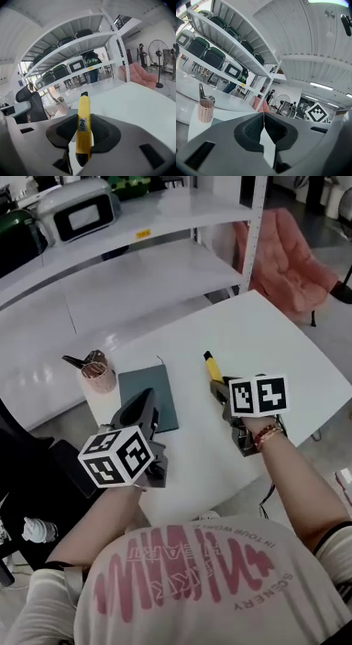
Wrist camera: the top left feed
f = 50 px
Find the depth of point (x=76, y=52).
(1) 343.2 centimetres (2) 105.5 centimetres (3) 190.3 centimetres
(2) 105.5 centimetres
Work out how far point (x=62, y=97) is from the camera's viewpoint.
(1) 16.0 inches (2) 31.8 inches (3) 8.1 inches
(1) 16.0 inches
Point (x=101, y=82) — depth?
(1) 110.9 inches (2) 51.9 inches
(2) 51.9 inches
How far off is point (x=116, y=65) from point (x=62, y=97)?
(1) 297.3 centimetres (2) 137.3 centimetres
(2) 137.3 centimetres
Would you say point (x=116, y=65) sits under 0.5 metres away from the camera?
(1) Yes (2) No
(2) No
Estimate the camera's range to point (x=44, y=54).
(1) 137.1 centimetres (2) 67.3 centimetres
(2) 67.3 centimetres
